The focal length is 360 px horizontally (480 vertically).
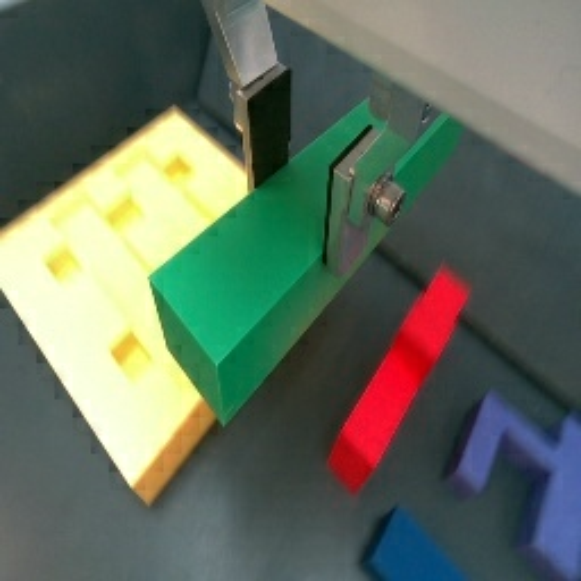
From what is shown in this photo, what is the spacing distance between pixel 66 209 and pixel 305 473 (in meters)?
0.30

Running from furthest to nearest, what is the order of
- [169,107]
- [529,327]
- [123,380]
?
[169,107], [529,327], [123,380]

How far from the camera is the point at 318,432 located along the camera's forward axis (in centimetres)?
32.1

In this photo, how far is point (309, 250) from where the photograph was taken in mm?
146

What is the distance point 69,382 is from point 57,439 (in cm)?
6.2

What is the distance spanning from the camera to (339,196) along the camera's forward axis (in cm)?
11.7

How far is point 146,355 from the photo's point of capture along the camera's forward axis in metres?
0.31

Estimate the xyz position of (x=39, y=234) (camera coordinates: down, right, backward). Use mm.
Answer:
(-39, -232, -333)

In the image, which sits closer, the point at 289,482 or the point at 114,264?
the point at 289,482

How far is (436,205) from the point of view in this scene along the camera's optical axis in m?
0.38

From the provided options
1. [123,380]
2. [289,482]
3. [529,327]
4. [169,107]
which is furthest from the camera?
[169,107]

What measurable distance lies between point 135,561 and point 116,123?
375mm

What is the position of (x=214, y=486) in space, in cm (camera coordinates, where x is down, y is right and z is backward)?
(12.4, -5.8, -29.5)

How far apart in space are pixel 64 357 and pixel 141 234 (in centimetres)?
10.8

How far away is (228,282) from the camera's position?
13.8 cm

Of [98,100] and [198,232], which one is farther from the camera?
[98,100]

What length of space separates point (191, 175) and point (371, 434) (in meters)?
0.28

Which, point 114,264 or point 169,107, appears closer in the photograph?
point 114,264

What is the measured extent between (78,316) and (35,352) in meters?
0.08

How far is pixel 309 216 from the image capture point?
157 mm

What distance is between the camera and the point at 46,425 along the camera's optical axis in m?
0.31

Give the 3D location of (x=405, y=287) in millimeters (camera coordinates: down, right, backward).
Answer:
(-3, 137, -400)

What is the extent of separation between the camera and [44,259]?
0.32 metres
